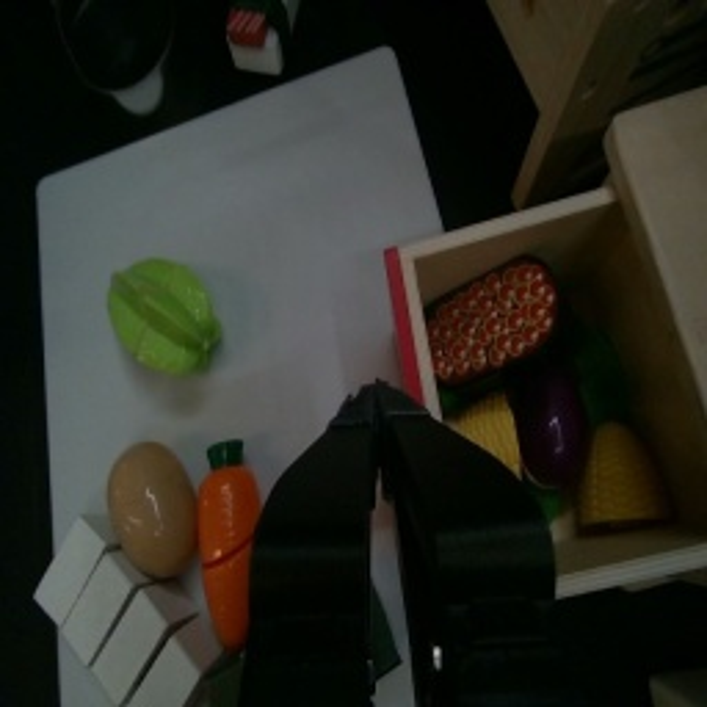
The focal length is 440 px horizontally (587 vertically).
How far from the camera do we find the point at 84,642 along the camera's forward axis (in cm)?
21.4

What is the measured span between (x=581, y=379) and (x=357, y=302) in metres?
0.13

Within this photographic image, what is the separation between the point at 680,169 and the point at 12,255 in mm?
398

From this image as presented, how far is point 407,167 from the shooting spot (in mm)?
299

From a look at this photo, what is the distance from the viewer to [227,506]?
0.23 metres

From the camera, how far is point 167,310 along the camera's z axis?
0.25m

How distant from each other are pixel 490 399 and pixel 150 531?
18.5 cm

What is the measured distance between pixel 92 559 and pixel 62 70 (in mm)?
298

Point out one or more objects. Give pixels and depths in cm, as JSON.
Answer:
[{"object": "egg", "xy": [147, 506], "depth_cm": 22.7}, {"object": "white board", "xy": [247, 194], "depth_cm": 30.4}, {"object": "carrot", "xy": [230, 542], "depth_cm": 22.7}, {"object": "green star fruit", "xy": [164, 313], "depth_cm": 24.5}, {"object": "wooden box", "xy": [664, 153], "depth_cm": 16.7}]

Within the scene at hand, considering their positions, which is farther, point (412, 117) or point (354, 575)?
point (412, 117)

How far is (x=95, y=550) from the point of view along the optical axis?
224mm

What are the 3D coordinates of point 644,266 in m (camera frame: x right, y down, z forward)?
(0.112, -0.025, 0.167)

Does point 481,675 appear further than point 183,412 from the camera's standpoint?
No

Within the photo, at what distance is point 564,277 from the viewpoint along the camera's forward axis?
0.24 meters

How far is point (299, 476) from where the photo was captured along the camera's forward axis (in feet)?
0.29

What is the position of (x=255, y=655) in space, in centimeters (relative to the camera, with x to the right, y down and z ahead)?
(-1.6, 3.6, 6.7)

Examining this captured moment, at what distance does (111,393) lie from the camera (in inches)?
10.90
